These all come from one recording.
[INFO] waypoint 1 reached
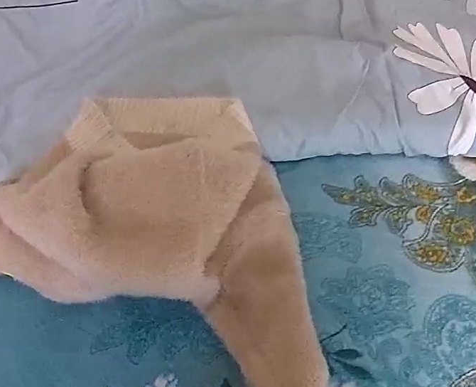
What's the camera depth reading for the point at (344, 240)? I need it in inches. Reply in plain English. About 16.9 in.
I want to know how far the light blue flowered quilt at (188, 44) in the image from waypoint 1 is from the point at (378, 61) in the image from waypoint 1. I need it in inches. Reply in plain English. That's roughly 9.8 in.
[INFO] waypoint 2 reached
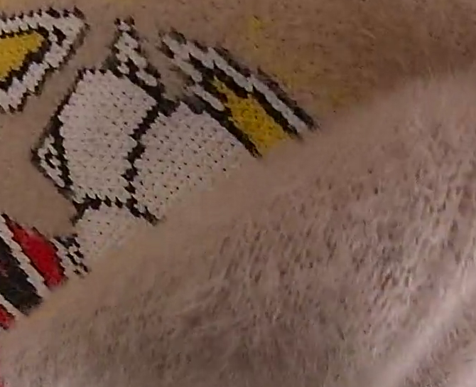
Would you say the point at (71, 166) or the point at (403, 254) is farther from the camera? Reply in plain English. Looks like the point at (71, 166).
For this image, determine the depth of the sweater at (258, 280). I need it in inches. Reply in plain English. That's 3.9 in.
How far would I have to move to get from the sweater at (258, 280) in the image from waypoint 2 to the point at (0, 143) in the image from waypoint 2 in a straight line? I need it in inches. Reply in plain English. They're about 3.7 in apart.
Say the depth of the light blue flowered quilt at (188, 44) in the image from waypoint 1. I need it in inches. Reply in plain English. 22.8 in.
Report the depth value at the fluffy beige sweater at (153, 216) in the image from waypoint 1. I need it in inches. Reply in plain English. Depth: 13.1 in.
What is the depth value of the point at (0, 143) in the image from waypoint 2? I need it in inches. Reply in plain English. It's roughly 5.1 in from the lens.
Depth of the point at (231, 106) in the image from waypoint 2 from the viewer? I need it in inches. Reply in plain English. The point at (231, 106) in the image from waypoint 2 sits about 4.4 in away.
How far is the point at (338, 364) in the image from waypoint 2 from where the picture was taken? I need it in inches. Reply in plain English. It's roughly 3.9 in from the lens.
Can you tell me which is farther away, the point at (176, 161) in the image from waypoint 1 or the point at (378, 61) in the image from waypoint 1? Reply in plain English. the point at (378, 61) in the image from waypoint 1
